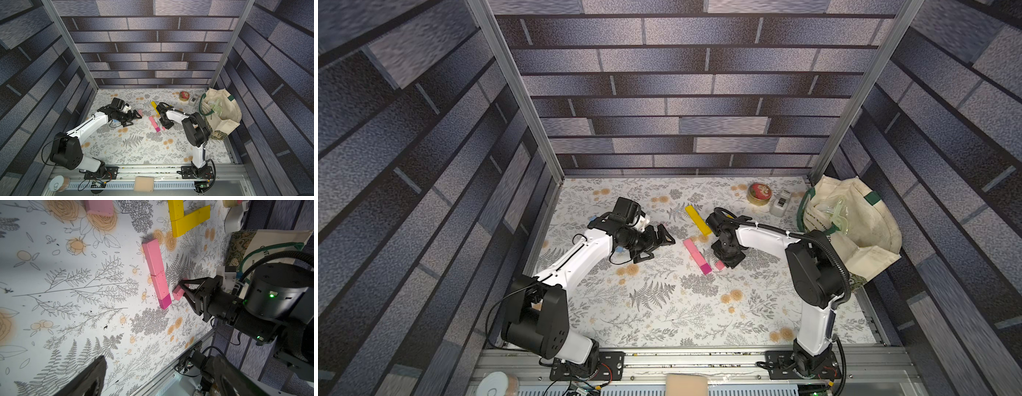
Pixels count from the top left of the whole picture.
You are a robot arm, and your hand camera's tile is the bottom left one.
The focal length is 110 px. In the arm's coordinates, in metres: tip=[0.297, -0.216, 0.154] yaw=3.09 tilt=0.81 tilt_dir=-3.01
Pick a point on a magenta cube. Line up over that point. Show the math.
Magenta cube: at (165, 303)
Spot straight below the gripper: (100, 310)
Gap right in the picture ~ 0.140 m
Gap up in the picture ~ -0.024 m, after correcting for the viewing angle (in raw pixels, the point is above the landing spot)
Picture right, in the arm's axes = (cos(yaw), sin(yaw)) = (cos(3.09), sin(3.09)) = (-0.999, 0.052)
Picture up, in the arm's axes = (-sin(yaw), cos(yaw)) = (-0.052, -0.999)
Move = gap right * picture right + gap up * picture up = 0.140 * (-0.999, 0.052) + (-0.024) * (-0.052, -0.999) = (-0.139, 0.031) m
New position = tip + move = (0.297, -0.216) + (-0.139, 0.031) = (0.158, -0.185) m
Distance to move = sqrt((-0.139)**2 + 0.031**2) = 0.142 m
Already lined up (within 0.02 m)? 0.142 >= 0.02, so no
